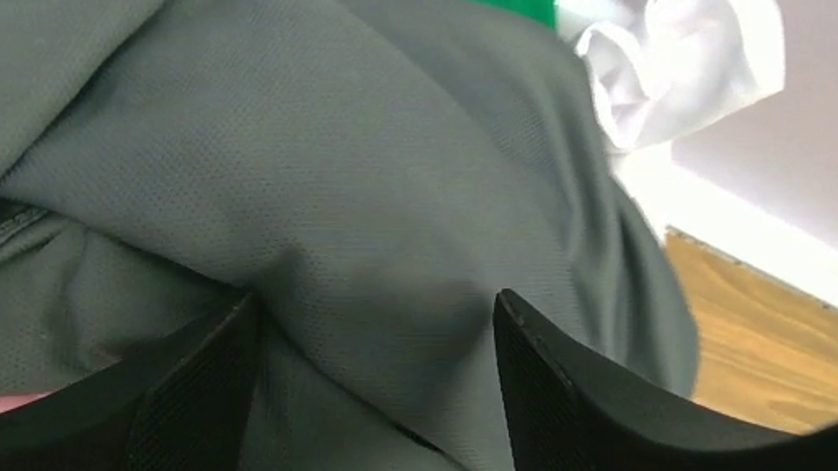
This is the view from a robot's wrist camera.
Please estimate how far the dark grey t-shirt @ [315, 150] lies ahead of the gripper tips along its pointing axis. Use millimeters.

about 18 mm

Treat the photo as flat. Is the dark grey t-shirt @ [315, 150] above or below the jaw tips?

above

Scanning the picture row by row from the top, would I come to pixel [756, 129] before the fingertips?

yes

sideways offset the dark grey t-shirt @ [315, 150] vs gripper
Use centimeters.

1.2 cm to the left

